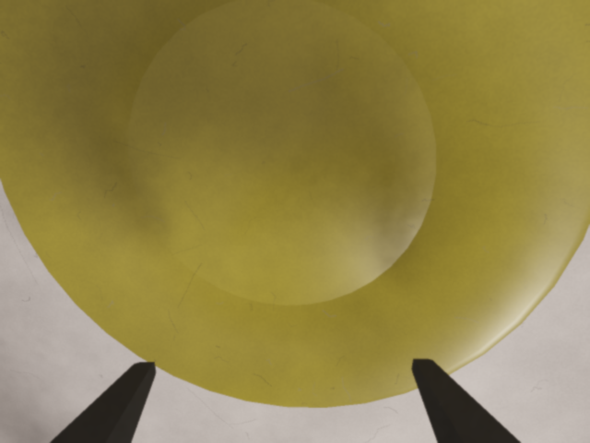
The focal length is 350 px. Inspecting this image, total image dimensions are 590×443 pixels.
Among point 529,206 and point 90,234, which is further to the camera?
point 90,234

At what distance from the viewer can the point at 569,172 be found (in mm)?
102

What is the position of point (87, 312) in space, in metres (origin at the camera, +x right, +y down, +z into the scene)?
(-0.088, 0.039, 0.148)

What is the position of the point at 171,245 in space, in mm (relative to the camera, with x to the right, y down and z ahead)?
(-52, 10, 147)

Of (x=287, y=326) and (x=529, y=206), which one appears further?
(x=287, y=326)

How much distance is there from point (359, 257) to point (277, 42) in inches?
3.20

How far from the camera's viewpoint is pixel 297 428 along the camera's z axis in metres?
0.18

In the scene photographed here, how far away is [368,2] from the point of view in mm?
102

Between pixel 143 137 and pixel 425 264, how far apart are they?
115 millimetres

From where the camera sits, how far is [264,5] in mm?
108

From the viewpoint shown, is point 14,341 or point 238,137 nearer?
point 238,137

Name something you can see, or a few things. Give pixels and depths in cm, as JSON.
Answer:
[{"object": "plate", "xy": [300, 179], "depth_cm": 12.8}]

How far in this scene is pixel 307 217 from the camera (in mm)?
133

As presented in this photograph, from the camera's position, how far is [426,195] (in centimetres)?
12.3

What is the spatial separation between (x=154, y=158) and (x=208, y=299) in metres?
0.06

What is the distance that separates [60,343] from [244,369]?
4.24 inches

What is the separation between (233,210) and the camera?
137mm

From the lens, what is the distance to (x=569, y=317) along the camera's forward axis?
0.14 metres
